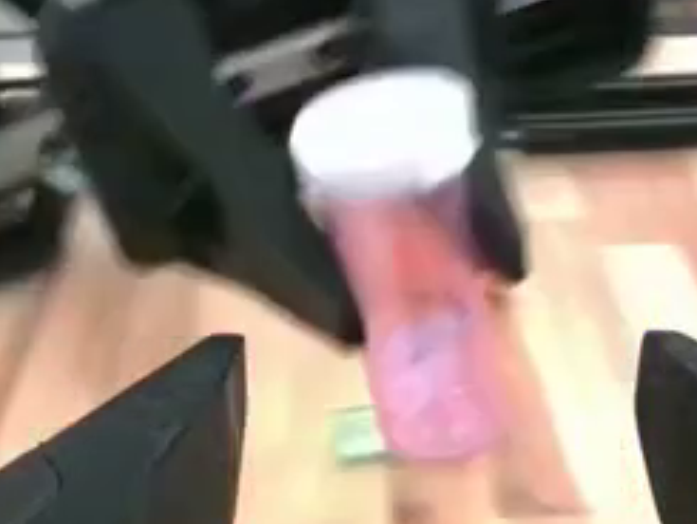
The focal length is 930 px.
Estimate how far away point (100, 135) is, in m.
0.175
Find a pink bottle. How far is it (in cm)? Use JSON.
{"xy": [388, 129], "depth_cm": 12.9}
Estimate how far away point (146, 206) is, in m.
0.184
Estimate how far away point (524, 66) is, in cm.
21.8
